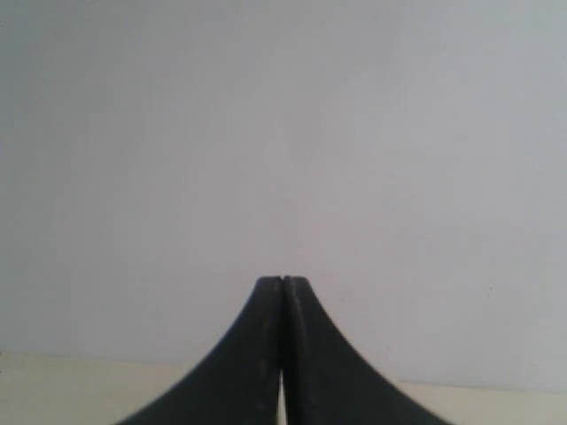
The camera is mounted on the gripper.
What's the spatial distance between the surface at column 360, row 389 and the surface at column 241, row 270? 61.5 cm
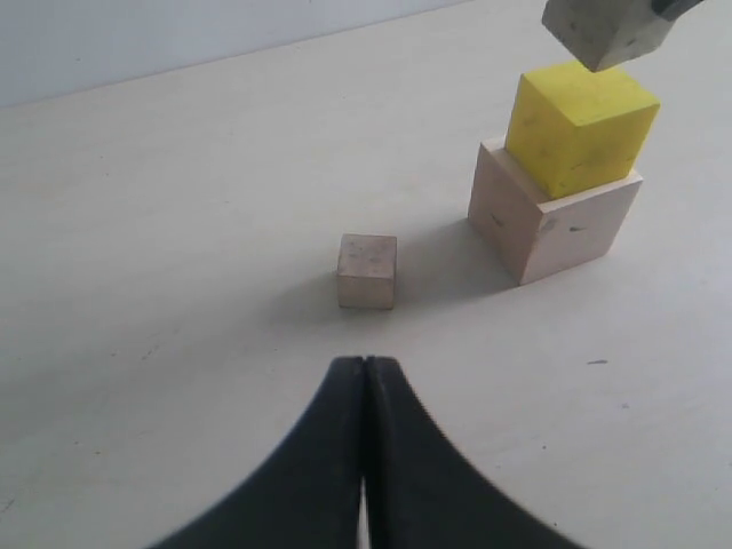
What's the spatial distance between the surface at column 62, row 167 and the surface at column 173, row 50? 17.8 cm
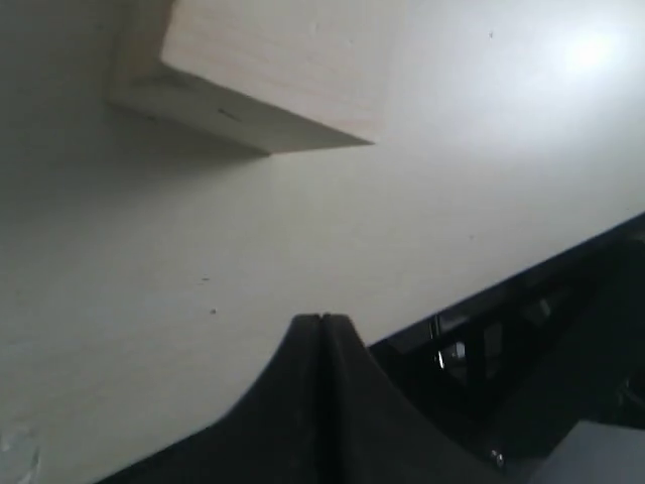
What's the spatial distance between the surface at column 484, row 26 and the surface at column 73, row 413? 31.4 cm
